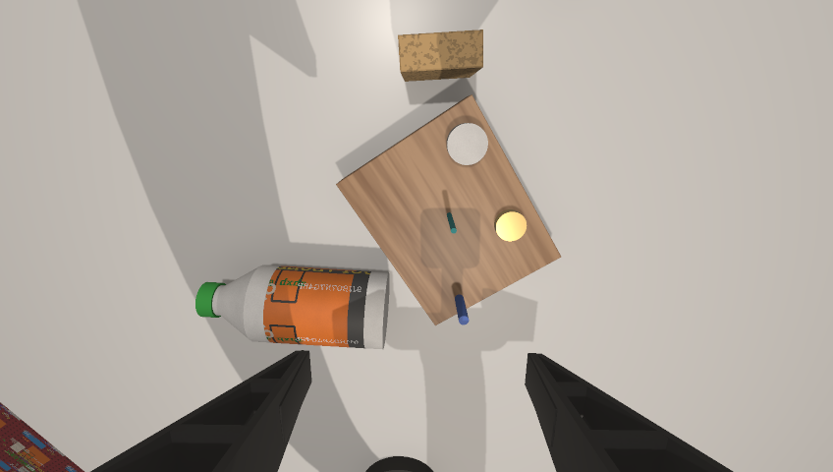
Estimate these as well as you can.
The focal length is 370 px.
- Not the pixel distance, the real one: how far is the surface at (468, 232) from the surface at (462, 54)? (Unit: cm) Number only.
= 13
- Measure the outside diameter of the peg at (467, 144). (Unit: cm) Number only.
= 3
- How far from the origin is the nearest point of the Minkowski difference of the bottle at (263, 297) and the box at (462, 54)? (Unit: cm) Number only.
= 16
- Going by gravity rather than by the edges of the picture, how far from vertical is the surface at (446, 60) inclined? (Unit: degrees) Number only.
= 90
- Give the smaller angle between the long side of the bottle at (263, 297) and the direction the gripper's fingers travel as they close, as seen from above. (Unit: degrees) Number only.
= 3
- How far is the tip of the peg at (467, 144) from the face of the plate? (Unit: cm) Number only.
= 1
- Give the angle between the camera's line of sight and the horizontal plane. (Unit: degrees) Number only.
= 72
